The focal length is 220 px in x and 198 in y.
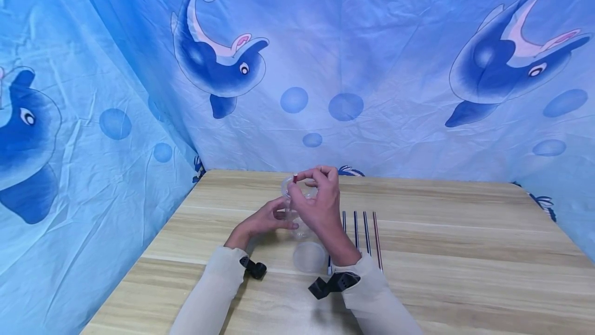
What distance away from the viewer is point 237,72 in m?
0.521

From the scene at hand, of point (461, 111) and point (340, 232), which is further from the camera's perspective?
point (461, 111)

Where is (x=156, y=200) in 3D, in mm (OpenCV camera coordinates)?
(-405, 102, 600)

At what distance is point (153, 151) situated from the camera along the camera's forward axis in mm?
574

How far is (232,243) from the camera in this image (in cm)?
43.8

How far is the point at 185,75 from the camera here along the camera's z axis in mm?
547

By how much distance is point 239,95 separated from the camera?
0.556m

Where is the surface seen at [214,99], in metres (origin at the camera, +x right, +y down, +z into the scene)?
(-0.236, -0.203, 0.579)

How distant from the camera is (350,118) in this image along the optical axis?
0.576 meters

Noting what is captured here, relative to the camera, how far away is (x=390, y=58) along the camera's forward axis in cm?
44.5

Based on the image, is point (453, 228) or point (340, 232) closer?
point (340, 232)

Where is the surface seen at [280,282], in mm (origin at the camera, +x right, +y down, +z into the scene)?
(-47, 270, 454)

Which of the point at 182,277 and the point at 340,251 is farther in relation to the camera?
the point at 182,277

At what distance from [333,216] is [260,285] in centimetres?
26.2

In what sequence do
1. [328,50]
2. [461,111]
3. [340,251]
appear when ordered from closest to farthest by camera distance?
[340,251], [328,50], [461,111]

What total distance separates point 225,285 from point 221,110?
1.546ft

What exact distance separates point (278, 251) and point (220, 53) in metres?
0.525

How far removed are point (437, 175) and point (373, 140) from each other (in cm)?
25.6

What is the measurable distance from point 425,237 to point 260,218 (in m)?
0.397

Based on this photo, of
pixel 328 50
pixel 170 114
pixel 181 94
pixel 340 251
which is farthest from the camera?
pixel 170 114

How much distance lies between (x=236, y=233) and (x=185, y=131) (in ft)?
1.556

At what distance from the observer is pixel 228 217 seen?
60.8 centimetres

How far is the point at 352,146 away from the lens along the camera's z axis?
0.636 metres
